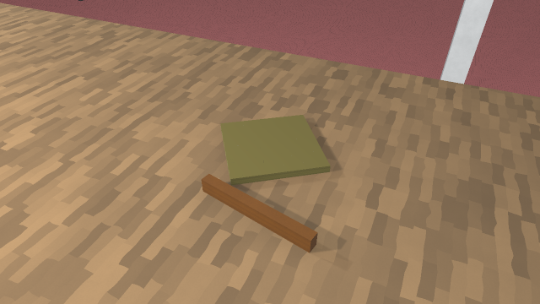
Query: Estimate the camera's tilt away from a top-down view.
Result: 53 deg
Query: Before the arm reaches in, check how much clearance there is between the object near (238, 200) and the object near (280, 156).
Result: 10 mm
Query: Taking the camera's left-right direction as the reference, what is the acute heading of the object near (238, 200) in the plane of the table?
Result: 37 deg
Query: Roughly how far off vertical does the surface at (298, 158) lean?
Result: 90 deg
